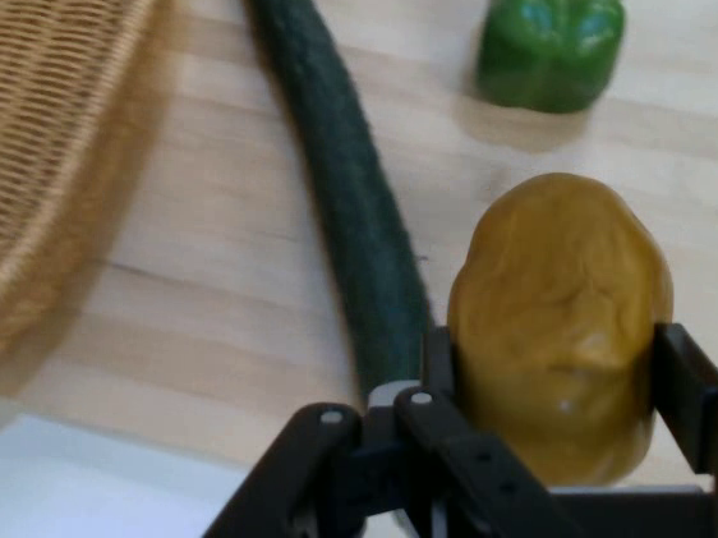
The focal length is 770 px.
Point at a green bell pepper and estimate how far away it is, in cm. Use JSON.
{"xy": [553, 21], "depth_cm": 32.2}
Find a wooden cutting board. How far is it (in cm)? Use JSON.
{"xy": [716, 194], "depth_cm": 36.9}
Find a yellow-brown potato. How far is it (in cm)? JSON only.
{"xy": [561, 322], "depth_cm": 16.2}
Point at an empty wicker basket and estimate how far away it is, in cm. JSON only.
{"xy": [59, 91], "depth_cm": 39.7}
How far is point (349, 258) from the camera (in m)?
0.328
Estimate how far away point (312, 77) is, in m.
0.362
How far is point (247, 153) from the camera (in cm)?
38.7
